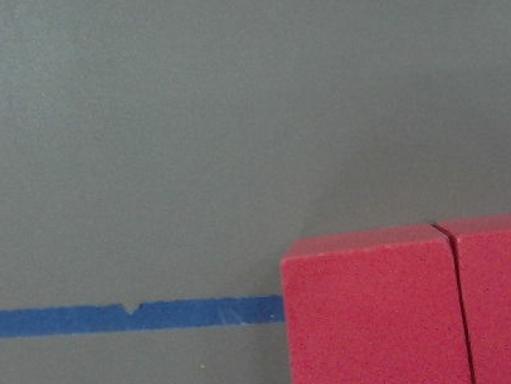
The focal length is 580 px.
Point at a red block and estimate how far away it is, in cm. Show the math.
Location: (373, 309)
Edge pixels: (289, 336), (460, 317)
Apparent size = √((460 − 289)² + (336 − 317)²) = 172 px
Actual size ≈ 4.9 cm
Depth = focal length × actual size / apparent size = 580 × 4.9 / 172 = 16.5 cm
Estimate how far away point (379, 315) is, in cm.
16.5
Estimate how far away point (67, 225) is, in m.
0.220
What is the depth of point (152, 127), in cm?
22.3
